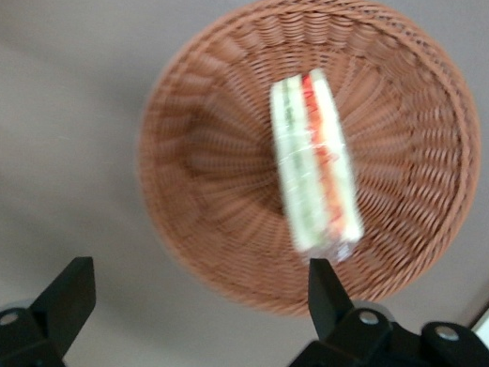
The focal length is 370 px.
Query: Relative to the gripper, where exactly is the sandwich seen at (315,164): left/right, above/below, ahead/behind, in cm? Roughly is fine. Format: JSON Count left and down and forward as positive.
Result: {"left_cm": -7, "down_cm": -2, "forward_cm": 11}
